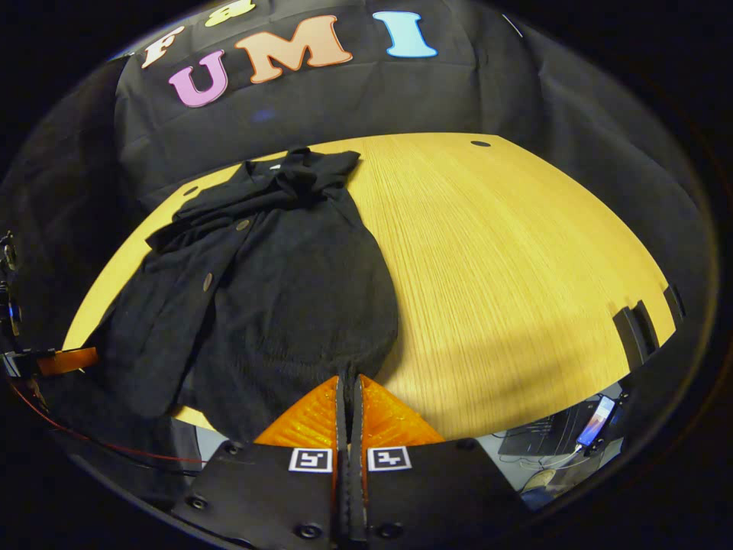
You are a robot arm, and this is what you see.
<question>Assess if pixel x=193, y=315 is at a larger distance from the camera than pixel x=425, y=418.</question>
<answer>yes</answer>
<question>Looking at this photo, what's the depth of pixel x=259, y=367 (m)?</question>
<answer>0.169 metres</answer>
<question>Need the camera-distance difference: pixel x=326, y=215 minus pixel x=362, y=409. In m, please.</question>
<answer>0.209 metres</answer>
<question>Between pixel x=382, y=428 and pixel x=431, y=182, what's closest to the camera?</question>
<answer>pixel x=382, y=428</answer>
